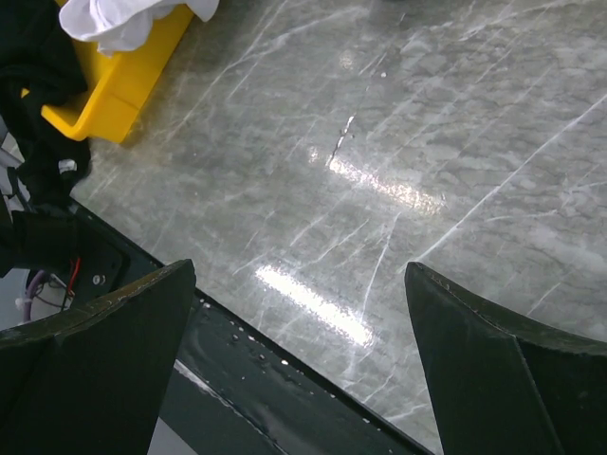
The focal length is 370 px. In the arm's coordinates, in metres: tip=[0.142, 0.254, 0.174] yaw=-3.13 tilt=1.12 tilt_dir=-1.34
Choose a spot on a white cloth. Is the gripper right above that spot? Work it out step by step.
White cloth: at (119, 24)
Where the gripper would land: (391, 286)
Error right in the picture: about -0.212 m
Error up in the picture: about 0.233 m
Picture right, in the arm's axes = (cos(yaw), sin(yaw)) = (cos(-3.13), sin(-3.13)) = (-1.000, -0.012)
Picture up, in the arm's axes = (-sin(yaw), cos(yaw)) = (0.012, -1.000)
Move = error right * picture right + error up * picture up = -0.212 * (-1.000, -0.012) + 0.233 * (0.012, -1.000) = (0.215, -0.230) m
New position = tip + move = (0.142, 0.254) + (0.215, -0.230) = (0.357, 0.024) m
Distance to move = sqrt(0.215^2 + (-0.230)^2) = 0.315 m
Lined up (within 0.02 m)? 0.315 >= 0.02, so no
